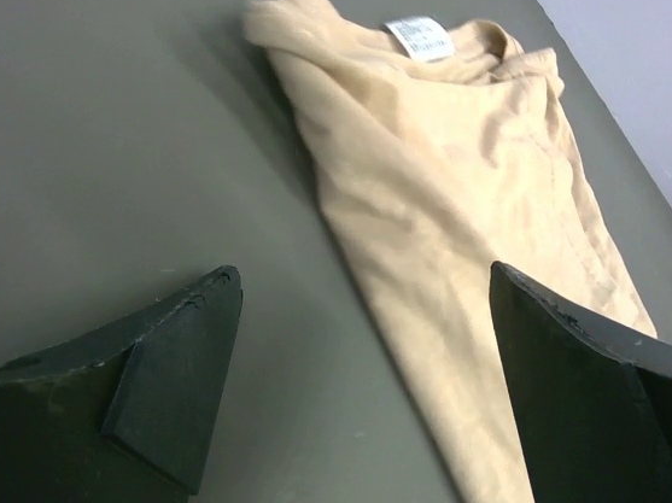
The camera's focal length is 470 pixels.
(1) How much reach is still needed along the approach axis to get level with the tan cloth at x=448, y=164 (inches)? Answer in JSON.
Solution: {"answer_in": 3.3}
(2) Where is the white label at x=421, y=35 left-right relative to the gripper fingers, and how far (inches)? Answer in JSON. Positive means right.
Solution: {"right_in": 1.3}
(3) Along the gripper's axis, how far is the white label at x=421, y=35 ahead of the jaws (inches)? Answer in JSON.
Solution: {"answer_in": 6.7}
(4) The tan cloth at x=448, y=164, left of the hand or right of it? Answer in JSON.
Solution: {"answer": "right"}
